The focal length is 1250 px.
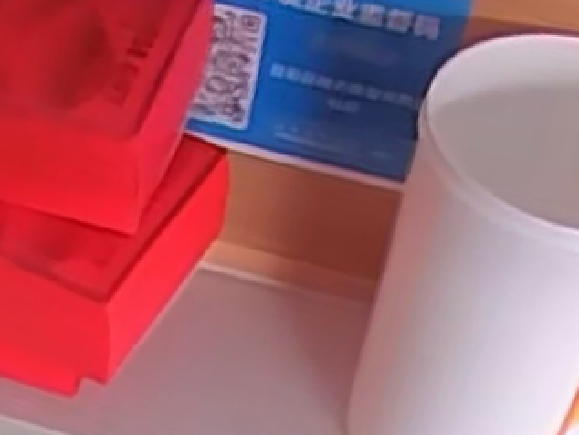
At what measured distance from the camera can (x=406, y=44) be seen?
1.957 ft

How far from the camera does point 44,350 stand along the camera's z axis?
57.5 centimetres

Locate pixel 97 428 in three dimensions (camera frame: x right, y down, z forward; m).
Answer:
(-0.100, 0.110, 0.645)

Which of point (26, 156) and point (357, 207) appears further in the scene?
point (357, 207)

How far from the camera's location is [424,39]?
593 mm

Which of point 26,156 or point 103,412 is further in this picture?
point 103,412

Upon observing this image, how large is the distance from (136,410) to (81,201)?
0.531 feet

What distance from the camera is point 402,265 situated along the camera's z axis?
554 mm

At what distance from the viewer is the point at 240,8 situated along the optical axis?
1.967 ft

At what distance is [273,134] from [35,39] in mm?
154

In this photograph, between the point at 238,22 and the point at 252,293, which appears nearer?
the point at 238,22

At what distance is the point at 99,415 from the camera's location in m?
0.65

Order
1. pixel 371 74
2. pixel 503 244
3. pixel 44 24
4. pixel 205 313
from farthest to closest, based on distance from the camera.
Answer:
pixel 205 313 > pixel 371 74 > pixel 44 24 > pixel 503 244

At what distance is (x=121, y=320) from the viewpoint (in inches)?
21.52

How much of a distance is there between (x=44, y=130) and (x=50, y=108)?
1.0cm

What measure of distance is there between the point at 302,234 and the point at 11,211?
18.9 cm

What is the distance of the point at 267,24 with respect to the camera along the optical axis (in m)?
0.60

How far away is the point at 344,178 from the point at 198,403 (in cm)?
14.8

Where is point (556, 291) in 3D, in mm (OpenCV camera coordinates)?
(104, 29, 504)

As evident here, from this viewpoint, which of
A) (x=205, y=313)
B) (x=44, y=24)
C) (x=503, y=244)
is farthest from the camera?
(x=205, y=313)

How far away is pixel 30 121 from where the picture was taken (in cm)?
52.6

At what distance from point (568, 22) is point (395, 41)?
0.08 metres

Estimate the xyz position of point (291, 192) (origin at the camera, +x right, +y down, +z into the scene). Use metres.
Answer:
(0.001, -0.013, 0.680)
